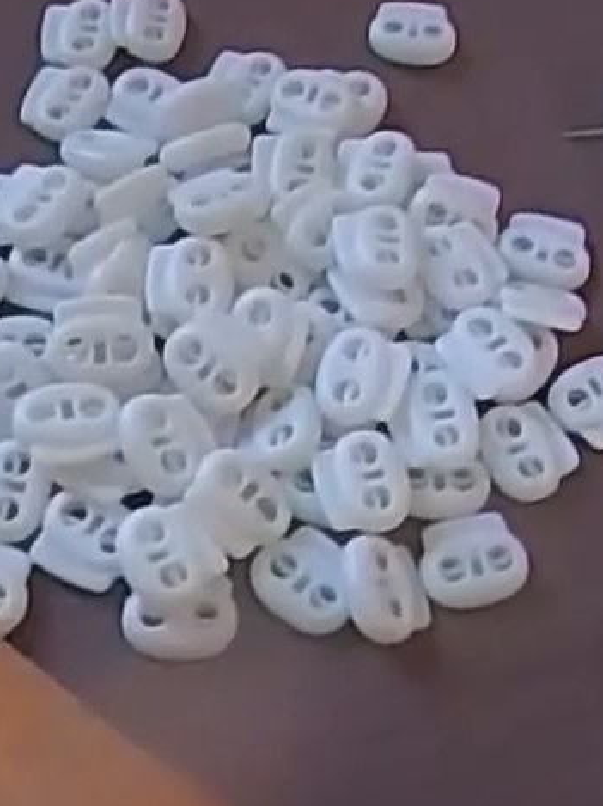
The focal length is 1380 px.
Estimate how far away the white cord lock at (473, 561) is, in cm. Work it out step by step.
Edges: (419, 561), (529, 561)
True size ≈ 2.3 cm
Apparent size = 529 - 419 = 110 px
Depth = focal length × true size / apparent size = 1380 × 2.3 / 110 = 28.9 cm
